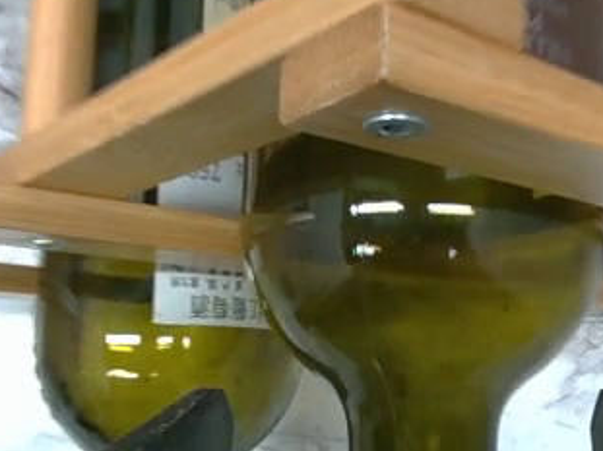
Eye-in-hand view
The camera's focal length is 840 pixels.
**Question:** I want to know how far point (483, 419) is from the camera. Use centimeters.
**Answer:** About 15.4 centimeters

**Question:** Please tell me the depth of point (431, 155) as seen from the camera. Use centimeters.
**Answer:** About 11.0 centimeters

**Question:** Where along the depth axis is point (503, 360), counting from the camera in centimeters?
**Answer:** About 15.1 centimeters

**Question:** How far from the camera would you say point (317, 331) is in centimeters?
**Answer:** About 16.0 centimeters

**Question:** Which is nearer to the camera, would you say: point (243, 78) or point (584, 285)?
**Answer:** Point (243, 78)

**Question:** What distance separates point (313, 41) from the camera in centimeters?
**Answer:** About 9.7 centimeters

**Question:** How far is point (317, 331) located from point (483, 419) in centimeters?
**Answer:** About 3.6 centimeters

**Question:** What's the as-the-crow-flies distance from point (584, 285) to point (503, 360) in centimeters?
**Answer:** About 2.2 centimeters

